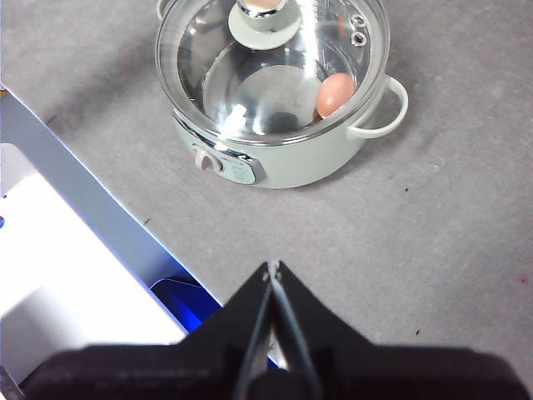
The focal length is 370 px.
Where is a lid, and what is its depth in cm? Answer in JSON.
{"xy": [245, 66], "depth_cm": 51.1}
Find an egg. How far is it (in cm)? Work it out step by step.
Position in the image: (336, 91)
Opposite edges: (317, 109), (350, 76)
Size in pixels = √((350 − 317)² + (109 − 76)²) = 47 px
Physical size ≈ 5.3 cm
Distance = focal length × physical size ÷ size in pixels = 370 × 5.3 ÷ 47 = 41.7 cm
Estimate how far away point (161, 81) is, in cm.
39.8
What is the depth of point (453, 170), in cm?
47.2
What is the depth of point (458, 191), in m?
0.46
